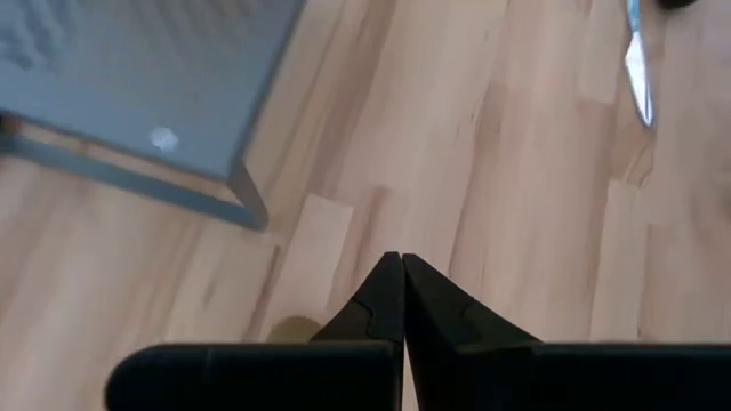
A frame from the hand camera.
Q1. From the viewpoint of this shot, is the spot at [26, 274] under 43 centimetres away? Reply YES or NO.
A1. YES

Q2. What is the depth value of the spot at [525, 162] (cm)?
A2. 34.9 centimetres

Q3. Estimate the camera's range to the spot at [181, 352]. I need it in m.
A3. 0.035 metres

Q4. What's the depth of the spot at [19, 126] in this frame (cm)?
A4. 29.1 centimetres

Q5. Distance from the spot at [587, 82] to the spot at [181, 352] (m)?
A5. 0.446 metres

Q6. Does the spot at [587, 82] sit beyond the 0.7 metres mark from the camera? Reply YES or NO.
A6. NO

